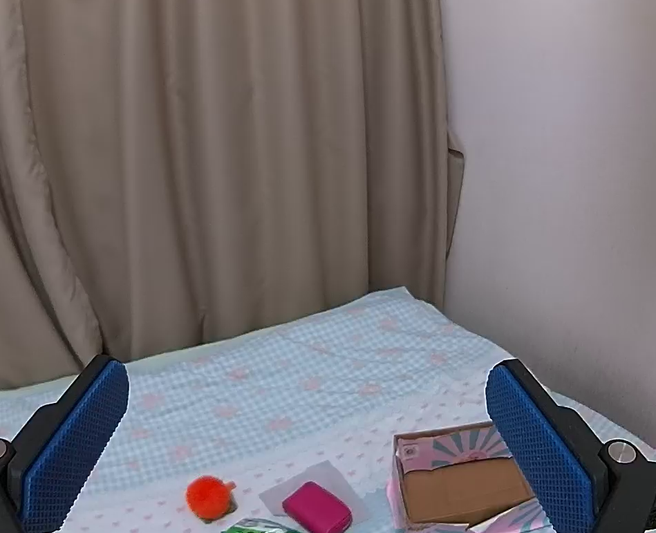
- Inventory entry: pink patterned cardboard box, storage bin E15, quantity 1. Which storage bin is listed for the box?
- Bin E15
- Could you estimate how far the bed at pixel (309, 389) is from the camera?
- Somewhere near 929 millimeters.
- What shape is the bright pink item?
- It is a rectangular block with rounded corners.
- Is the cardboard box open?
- Yes, it's open.
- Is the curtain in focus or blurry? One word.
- Focus
